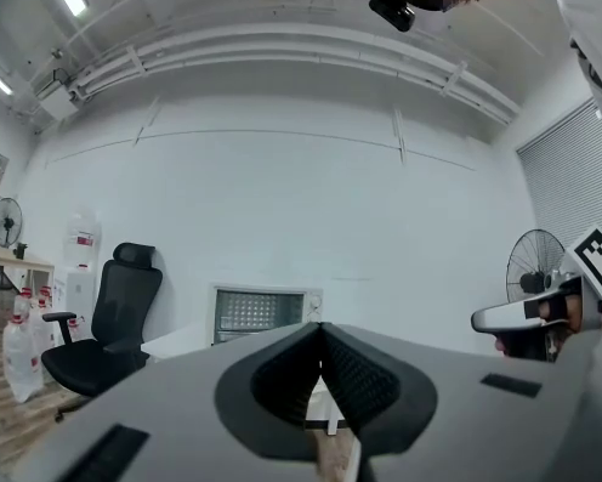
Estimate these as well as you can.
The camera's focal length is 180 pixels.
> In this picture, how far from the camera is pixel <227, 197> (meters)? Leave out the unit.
1.21
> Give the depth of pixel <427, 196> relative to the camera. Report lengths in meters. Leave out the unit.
1.23
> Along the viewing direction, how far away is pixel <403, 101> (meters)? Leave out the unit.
1.46
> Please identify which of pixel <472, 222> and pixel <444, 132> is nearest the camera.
pixel <472, 222>
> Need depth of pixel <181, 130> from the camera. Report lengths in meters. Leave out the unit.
1.34
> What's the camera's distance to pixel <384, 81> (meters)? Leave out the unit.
1.52
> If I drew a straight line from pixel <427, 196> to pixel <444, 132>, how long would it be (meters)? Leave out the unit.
0.90
